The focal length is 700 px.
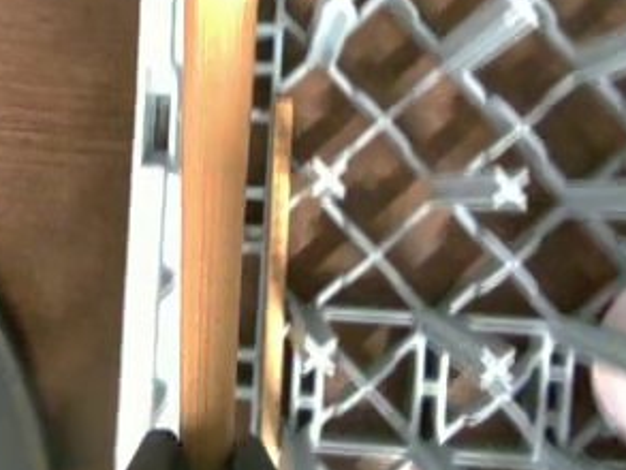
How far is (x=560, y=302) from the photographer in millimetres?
307

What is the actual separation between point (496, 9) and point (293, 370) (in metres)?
0.170

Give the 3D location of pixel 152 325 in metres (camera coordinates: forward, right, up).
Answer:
(0.203, -0.048, -0.027)

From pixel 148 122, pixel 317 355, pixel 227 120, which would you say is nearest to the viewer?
pixel 227 120

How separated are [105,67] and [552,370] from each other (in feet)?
0.743

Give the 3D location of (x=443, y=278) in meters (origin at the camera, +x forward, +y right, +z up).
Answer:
(0.303, 0.053, -0.018)

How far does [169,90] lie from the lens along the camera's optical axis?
7.97 inches

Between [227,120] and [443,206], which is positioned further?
[443,206]

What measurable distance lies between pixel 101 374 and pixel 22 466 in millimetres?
55

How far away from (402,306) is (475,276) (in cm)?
3.2

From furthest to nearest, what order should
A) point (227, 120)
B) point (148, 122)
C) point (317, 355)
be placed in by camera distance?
point (317, 355), point (148, 122), point (227, 120)

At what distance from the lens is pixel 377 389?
11.67 inches

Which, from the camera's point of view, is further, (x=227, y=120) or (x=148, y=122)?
(x=148, y=122)

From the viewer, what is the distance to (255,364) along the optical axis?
0.289m

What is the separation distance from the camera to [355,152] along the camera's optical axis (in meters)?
0.294

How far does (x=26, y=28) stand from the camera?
29.2cm

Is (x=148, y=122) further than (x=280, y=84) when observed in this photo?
No

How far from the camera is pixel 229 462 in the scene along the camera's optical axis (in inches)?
3.38

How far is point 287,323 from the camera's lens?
29.0cm

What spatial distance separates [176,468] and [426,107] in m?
0.240

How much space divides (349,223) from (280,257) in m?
0.031

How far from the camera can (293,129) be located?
0.969ft

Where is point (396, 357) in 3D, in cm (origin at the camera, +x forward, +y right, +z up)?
(29.2, 3.2, -5.0)
